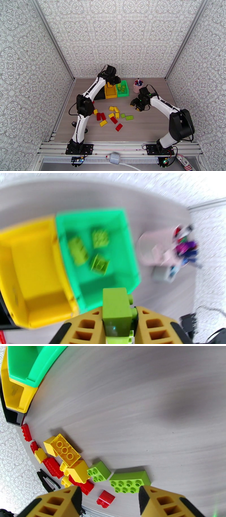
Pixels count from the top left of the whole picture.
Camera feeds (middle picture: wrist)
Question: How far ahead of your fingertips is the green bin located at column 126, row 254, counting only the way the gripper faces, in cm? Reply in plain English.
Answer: Moving straight along its axis, the tool tip reaches the level of the green bin located at column 126, row 254 after 13.2 centimetres.

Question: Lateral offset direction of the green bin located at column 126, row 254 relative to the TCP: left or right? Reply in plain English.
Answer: To reach the green bin located at column 126, row 254, the hand has to go right.

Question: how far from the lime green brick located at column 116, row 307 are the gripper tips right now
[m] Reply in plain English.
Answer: Right now, the lime green brick located at column 116, row 307 is 0.021 metres from the gripper tips.

